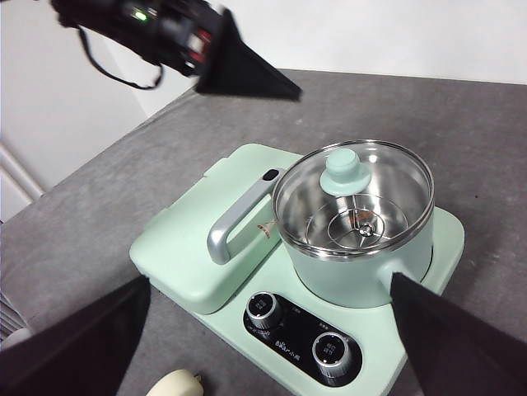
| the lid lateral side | right |
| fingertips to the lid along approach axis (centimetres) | 23.6 |
